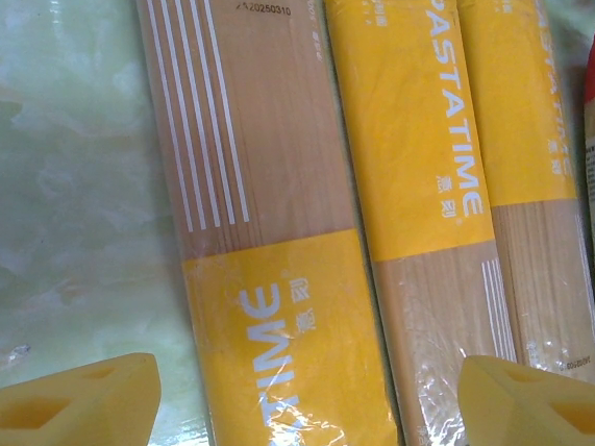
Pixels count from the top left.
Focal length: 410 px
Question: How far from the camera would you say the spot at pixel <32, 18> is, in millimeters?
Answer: 160 mm

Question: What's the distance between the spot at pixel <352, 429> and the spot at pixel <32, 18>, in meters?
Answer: 0.211 m

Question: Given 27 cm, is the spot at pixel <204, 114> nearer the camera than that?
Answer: yes

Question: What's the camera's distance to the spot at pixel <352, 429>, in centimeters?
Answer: 17.3 cm

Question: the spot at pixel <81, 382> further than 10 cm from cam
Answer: no

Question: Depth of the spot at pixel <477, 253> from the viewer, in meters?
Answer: 0.217 m

